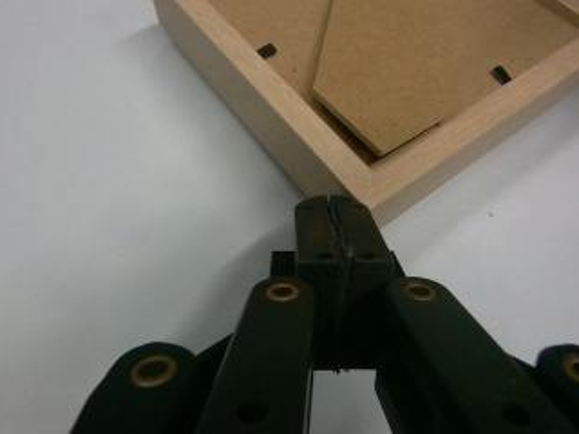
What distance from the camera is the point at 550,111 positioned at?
154 mm

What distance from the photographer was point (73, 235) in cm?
12.5

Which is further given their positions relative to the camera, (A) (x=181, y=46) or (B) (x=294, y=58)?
(A) (x=181, y=46)

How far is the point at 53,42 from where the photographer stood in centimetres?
16.4

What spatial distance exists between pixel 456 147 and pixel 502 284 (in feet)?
0.169

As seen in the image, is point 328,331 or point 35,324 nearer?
point 328,331

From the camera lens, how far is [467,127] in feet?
0.325

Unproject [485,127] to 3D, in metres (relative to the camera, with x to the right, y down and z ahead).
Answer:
(0.050, -0.023, 0.099)

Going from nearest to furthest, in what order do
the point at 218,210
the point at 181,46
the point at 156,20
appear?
the point at 218,210 → the point at 181,46 → the point at 156,20

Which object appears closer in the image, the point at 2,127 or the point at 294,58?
the point at 294,58

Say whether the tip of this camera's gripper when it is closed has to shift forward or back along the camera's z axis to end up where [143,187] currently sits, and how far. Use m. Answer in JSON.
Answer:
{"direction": "forward", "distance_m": 0.022}

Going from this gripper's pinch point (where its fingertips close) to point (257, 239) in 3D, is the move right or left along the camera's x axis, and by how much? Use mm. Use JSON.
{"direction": "left", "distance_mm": 21}

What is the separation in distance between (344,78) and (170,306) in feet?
0.271

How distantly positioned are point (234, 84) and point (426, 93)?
55mm

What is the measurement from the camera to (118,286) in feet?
0.386

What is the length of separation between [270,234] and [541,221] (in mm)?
92

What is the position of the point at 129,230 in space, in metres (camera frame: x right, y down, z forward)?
(-0.051, 0.004, 0.126)

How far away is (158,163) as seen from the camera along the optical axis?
5.44 inches

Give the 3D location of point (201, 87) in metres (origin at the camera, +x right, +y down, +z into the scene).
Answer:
(-0.035, -0.051, 0.155)

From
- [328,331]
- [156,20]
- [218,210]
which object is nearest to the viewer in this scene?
[328,331]

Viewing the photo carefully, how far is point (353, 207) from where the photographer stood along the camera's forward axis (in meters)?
0.089

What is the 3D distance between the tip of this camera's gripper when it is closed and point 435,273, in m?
0.040

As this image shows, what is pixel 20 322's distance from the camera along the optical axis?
0.112 meters

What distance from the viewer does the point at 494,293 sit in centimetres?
12.0

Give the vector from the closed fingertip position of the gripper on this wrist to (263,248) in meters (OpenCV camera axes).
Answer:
(-0.019, 0.008, 0.013)

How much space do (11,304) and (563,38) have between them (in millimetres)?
195
